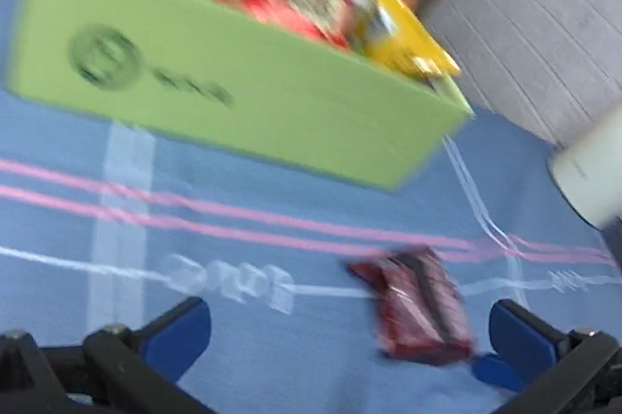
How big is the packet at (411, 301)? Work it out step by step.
Real size ≈ 7.6 cm
Opposite edges: (390, 252), (440, 366)
Apparent size = √((440 − 390)² + (366 − 252)²) = 124 px
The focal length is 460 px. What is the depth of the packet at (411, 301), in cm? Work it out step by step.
Depth = focal length × real size ÷ apparent size = 460 × 7.6 ÷ 124 = 28.2 cm
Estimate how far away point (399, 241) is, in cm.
32.9
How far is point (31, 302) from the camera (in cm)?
15.1
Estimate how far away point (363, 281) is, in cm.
28.2
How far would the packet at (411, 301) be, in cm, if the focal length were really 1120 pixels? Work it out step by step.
Depth = focal length × real size ÷ apparent size = 1120 × 7.6 ÷ 124 = 68.6 cm
